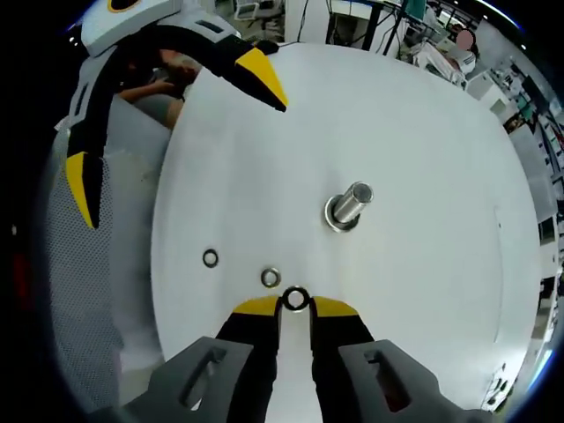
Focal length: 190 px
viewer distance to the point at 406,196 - 0.20 m
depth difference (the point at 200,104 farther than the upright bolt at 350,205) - 0.11 m
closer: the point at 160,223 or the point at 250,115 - the point at 160,223
